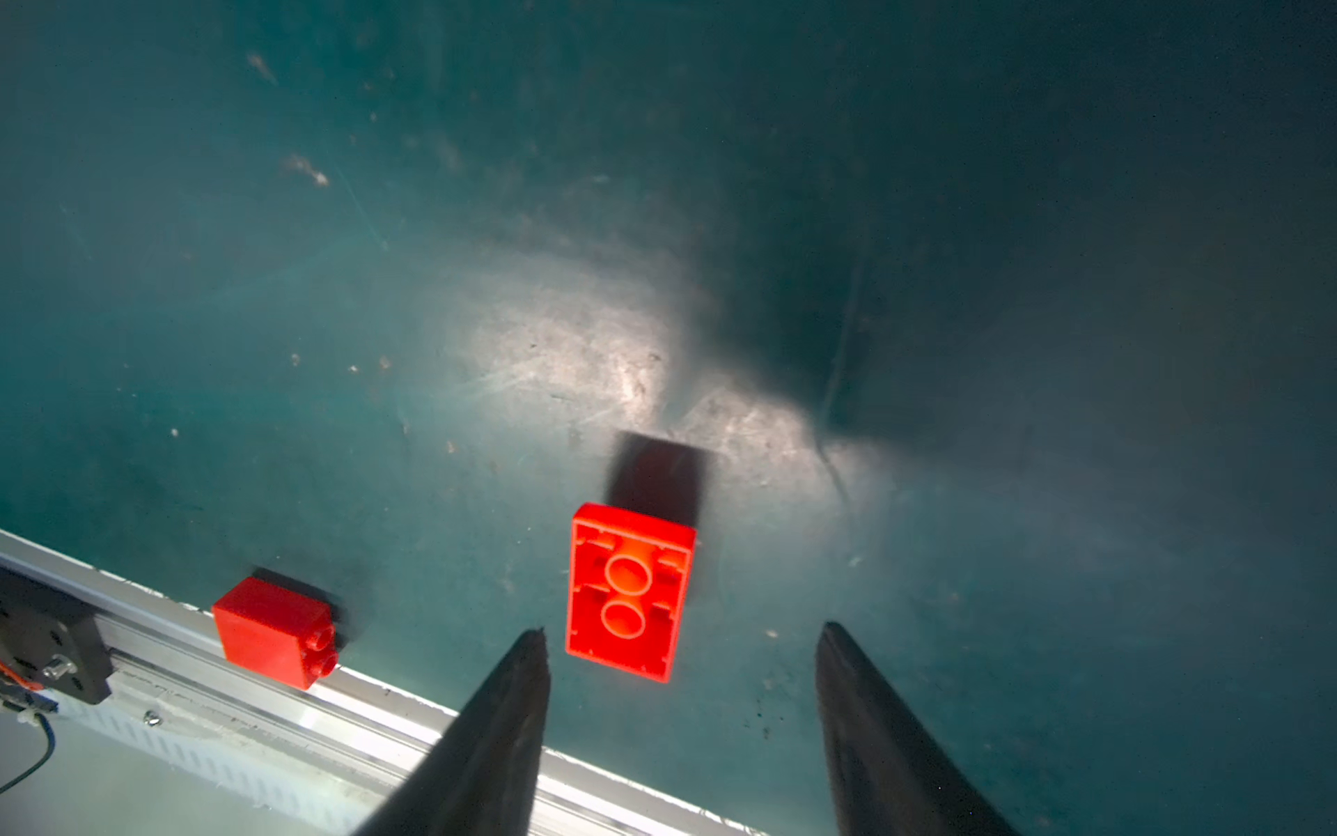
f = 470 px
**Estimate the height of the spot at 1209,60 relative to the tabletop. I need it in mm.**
0 millimetres

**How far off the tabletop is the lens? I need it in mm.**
115 millimetres

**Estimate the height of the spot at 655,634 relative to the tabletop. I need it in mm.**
20 millimetres

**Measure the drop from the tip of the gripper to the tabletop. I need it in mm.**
49 millimetres

